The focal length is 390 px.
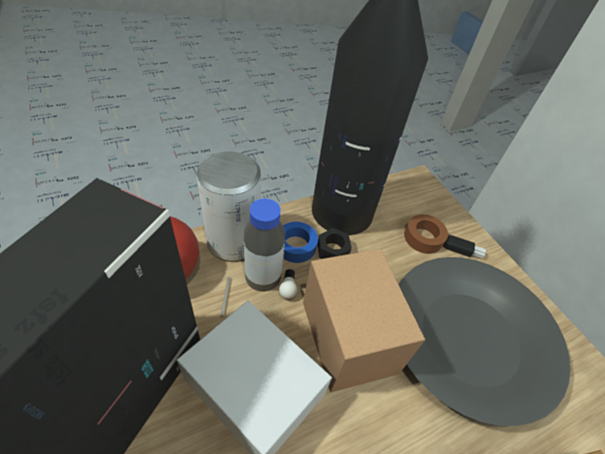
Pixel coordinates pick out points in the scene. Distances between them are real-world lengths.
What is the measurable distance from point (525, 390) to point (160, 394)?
36.4cm

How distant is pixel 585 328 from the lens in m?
0.700

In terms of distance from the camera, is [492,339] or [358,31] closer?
[358,31]

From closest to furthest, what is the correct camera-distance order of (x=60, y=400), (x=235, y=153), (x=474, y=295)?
1. (x=60, y=400)
2. (x=235, y=153)
3. (x=474, y=295)

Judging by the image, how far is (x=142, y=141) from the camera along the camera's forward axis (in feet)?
6.202

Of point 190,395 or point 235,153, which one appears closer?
point 190,395

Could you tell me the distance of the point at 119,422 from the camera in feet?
1.025

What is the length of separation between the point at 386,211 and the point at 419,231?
53 millimetres

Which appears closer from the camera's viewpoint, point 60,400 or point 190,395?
point 60,400

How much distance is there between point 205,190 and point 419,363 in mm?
283

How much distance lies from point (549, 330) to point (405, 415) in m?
0.197

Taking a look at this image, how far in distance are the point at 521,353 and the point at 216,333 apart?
334 millimetres

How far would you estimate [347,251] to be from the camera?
1.604 ft

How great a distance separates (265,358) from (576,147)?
0.600 metres

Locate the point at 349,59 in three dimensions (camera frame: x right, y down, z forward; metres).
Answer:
(0.043, -0.153, 0.360)

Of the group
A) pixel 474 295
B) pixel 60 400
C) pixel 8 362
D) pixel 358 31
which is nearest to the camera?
pixel 8 362

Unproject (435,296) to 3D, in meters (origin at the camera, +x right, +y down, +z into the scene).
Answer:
(0.159, 0.084, 0.472)

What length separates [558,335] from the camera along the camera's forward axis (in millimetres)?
434

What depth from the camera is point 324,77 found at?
2.437 m

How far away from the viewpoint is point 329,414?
1.250ft

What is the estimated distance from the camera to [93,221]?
24.5 centimetres

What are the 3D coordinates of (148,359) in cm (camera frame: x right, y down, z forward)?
(-12.3, 10.6, 31.6)

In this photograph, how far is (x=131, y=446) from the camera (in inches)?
13.76
